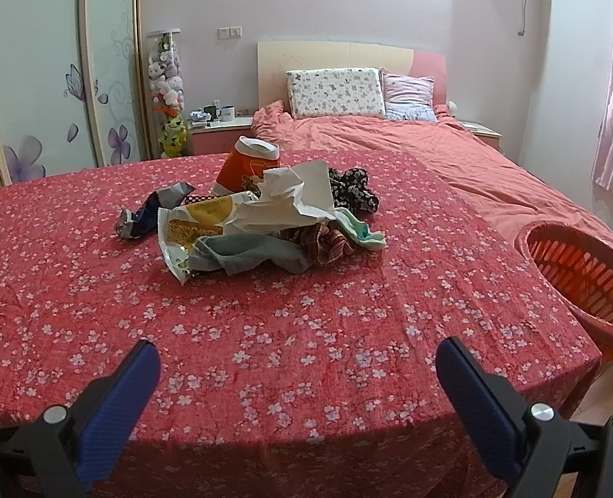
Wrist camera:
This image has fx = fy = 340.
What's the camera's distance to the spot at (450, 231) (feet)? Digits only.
1.3
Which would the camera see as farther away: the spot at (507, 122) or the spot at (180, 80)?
spot at (507, 122)
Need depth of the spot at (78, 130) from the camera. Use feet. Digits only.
4.2
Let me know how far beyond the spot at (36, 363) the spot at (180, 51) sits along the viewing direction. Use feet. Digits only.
5.7
